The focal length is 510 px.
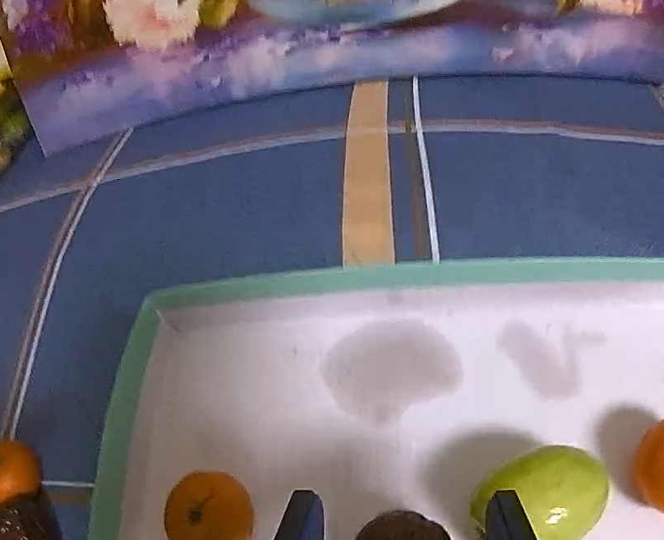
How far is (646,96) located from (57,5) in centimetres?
46.8

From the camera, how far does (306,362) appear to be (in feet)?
0.73

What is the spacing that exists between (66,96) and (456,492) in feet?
1.40

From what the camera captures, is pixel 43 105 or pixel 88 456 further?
pixel 43 105

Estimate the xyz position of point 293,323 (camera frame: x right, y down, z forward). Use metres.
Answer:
(-0.018, 0.025, 0.236)

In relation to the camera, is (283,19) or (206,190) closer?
(206,190)

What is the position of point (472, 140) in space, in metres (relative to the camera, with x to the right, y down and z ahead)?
(0.084, -0.083, 0.299)

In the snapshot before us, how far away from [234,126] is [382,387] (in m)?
0.24

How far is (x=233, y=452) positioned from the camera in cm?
20.2

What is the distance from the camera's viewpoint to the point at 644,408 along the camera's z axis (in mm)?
178

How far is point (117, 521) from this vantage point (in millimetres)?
176

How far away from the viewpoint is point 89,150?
1.306 feet

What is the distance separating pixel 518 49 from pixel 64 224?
1.156ft

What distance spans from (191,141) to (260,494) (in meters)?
0.27

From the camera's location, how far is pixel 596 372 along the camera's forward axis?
193mm

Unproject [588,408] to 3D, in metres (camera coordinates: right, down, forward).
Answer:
(0.106, 0.055, 0.184)

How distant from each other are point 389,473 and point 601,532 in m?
0.09

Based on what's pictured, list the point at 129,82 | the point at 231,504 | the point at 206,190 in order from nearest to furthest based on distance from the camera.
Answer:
the point at 231,504 → the point at 206,190 → the point at 129,82

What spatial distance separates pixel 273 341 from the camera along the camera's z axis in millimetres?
233

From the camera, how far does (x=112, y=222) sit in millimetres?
319

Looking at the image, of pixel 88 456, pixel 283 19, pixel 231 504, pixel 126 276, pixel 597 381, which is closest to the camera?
pixel 231 504

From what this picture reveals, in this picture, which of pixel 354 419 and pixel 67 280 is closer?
pixel 354 419

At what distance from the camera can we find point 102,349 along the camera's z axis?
0.834 ft
